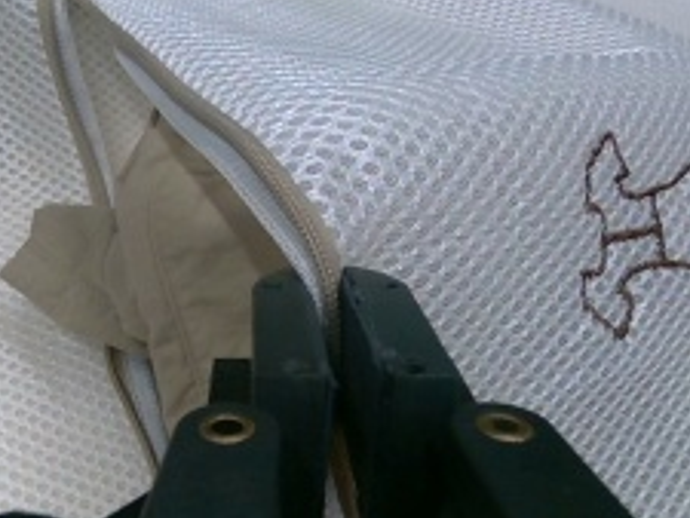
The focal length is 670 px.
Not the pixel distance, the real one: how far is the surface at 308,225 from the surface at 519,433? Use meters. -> 0.058
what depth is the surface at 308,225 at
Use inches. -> 4.7
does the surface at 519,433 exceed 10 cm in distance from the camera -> no
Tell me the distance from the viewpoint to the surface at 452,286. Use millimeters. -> 164
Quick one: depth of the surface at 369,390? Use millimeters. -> 82
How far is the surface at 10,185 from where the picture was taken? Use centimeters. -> 20.3
